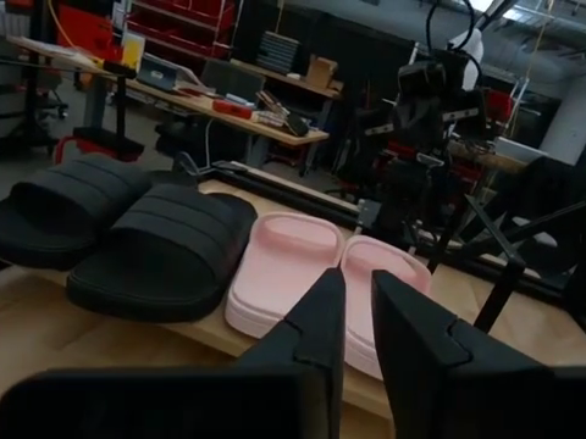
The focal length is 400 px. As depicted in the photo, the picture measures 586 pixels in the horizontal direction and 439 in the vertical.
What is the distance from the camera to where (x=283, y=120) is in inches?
88.34

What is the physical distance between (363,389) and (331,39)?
15.405 ft

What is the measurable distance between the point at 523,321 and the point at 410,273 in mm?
341

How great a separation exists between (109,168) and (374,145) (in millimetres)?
412

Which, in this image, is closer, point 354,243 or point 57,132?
point 354,243

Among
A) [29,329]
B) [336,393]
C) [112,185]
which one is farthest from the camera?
[112,185]

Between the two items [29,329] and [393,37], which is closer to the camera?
[29,329]

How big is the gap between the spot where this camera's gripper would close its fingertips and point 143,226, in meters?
0.249

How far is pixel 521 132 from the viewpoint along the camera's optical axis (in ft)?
14.403

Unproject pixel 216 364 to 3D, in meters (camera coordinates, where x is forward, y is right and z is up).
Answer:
(0.331, -0.063, -0.120)

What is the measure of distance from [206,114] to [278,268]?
1.908 meters

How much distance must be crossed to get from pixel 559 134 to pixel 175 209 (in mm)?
5146

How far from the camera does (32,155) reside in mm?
2901

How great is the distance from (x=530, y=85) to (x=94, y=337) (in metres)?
5.126

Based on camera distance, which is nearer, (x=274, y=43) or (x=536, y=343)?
(x=536, y=343)

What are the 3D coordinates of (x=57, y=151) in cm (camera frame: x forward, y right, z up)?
(277.1, -157.8, 45.6)

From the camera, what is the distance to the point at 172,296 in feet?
0.975

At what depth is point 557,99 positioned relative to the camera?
425.5cm

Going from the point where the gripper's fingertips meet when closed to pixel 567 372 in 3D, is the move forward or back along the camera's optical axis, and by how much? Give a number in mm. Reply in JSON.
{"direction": "back", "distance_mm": 74}

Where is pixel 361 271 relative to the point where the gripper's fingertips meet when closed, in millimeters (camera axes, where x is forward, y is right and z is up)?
(284, 51, -32)

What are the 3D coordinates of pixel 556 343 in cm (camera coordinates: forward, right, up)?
(56.0, 39.6, -18.7)

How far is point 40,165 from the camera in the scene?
2.790 metres

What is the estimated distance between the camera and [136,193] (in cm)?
38.1

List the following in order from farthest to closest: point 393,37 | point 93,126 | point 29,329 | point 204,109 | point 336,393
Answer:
point 393,37, point 93,126, point 204,109, point 29,329, point 336,393

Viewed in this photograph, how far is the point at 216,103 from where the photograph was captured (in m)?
2.157

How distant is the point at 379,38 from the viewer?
14.243ft

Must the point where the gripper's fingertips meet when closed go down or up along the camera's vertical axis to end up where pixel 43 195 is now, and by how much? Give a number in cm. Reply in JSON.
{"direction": "up", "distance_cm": 4.0}
